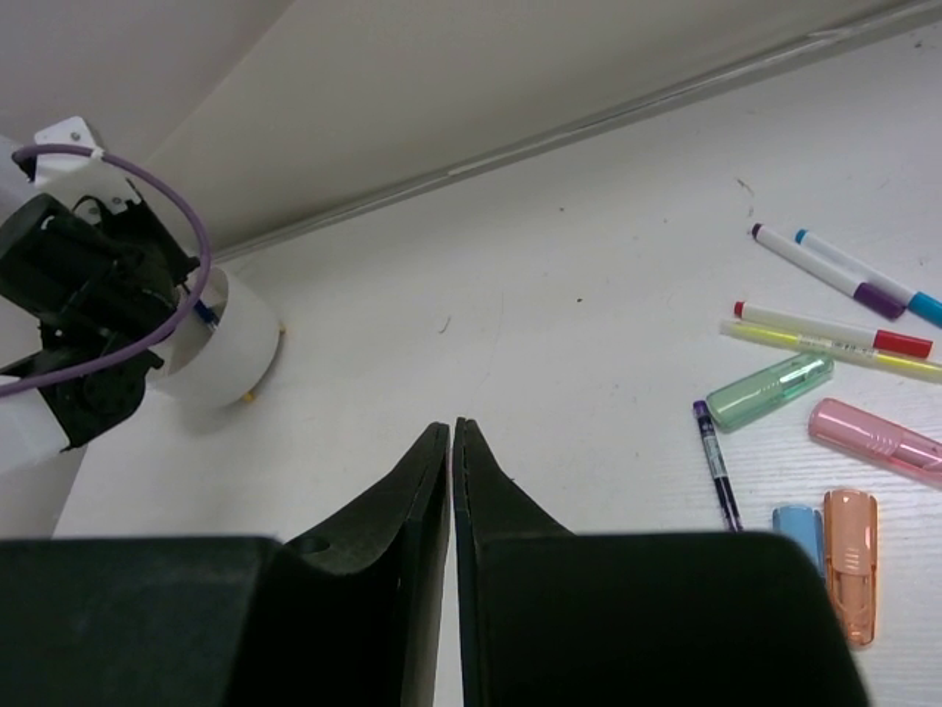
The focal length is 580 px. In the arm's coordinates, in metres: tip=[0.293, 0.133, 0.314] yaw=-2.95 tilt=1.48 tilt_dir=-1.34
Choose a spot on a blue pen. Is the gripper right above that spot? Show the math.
Blue pen: pixel (920, 305)
Spot straight below the gripper: (683, 618)
Error right in the picture ≈ 0.191 m
Error up in the picture ≈ 0.170 m
Picture right, in the arm's axes = (cos(yaw), sin(yaw)) = (cos(-2.95), sin(-2.95)) = (-0.982, -0.190)
Picture up, in the arm's axes = (-sin(yaw), cos(yaw)) = (0.190, -0.982)
Move = error right × picture right + error up × picture up = 0.191 × (-0.982, -0.190) + 0.170 × (0.190, -0.982) = (-0.155, -0.203) m
Goal = tip + move = (0.293, 0.133) + (-0.155, -0.203) = (0.138, -0.070) m
Distance to move = √((-0.155)² + (-0.203)²) = 0.255 m
Lined up (within 0.02 m)? 0.255 ≥ 0.02, so no
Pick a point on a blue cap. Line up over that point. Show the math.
Blue cap: pixel (799, 523)
Spot straight below the gripper: (683, 618)
Error right in the picture ≈ 0.081 m
Error up in the picture ≈ 0.044 m
Picture right, in the arm's axes = (cos(yaw), sin(yaw)) = (cos(-2.95), sin(-2.95)) = (-0.982, -0.190)
Picture up, in the arm's axes = (-sin(yaw), cos(yaw)) = (0.190, -0.982)
Move = error right × picture right + error up × picture up = 0.081 × (-0.982, -0.190) + 0.044 × (0.190, -0.982) = (-0.071, -0.059) m
Goal = tip + move = (0.293, 0.133) + (-0.071, -0.059) = (0.222, 0.074) m
Distance to move = √((-0.071)² + (-0.059)²) = 0.092 m
Already lined up (within 0.02 m)? 0.092 ≥ 0.02, so no
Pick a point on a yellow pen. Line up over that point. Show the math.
Yellow pen: pixel (869, 357)
Spot straight below the gripper: (683, 618)
Error right in the picture ≈ 0.152 m
Error up in the picture ≈ 0.145 m
Picture right, in the arm's axes = (cos(yaw), sin(yaw)) = (cos(-2.95), sin(-2.95)) = (-0.982, -0.190)
Picture up, in the arm's axes = (-sin(yaw), cos(yaw)) = (0.190, -0.982)
Move = error right × picture right + error up × picture up = 0.152 × (-0.982, -0.190) + 0.145 × (0.190, -0.982) = (-0.122, -0.171) m
Goal = tip + move = (0.293, 0.133) + (-0.122, -0.171) = (0.171, -0.038) m
Distance to move = √((-0.122)² + (-0.171)²) = 0.210 m
Already lined up (within 0.02 m)? 0.210 ≥ 0.02, so no
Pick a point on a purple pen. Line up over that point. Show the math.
Purple pen: pixel (708, 435)
Spot straight below the gripper: (683, 618)
Error right in the picture ≈ 0.042 m
Error up in the picture ≈ 0.114 m
Picture right, in the arm's axes = (cos(yaw), sin(yaw)) = (cos(-2.95), sin(-2.95)) = (-0.982, -0.190)
Picture up, in the arm's axes = (-sin(yaw), cos(yaw)) = (0.190, -0.982)
Move = error right × picture right + error up × picture up = 0.042 × (-0.982, -0.190) + 0.114 × (0.190, -0.982) = (-0.020, -0.120) m
Goal = tip + move = (0.293, 0.133) + (-0.020, -0.120) = (0.273, 0.013) m
Distance to move = √((-0.020)² + (-0.120)²) = 0.122 m
Already lined up (within 0.02 m)? 0.122 ≥ 0.02, so no
